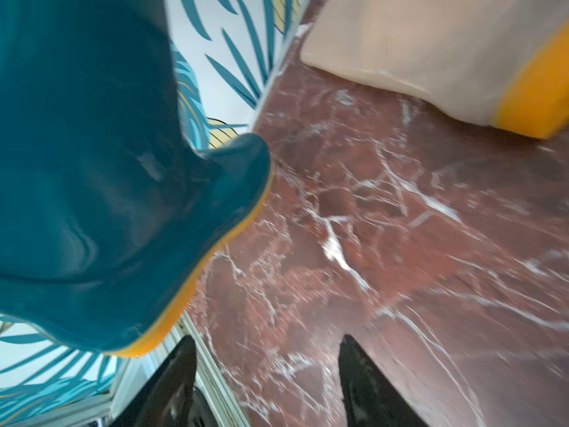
### Distance to the spot at (217, 112) exceeds distance to the spot at (432, 279) by how much?
About 194 millimeters.

### Distance to the spot at (301, 394) exceeds distance to the spot at (450, 232) by how much?
About 54 millimeters.

### Distance to the spot at (288, 244) exceeds distance to the spot at (483, 52) by how much?
About 124 millimeters.

### Can you tell how far the spot at (515, 414) is from the camera?
About 195 millimeters.

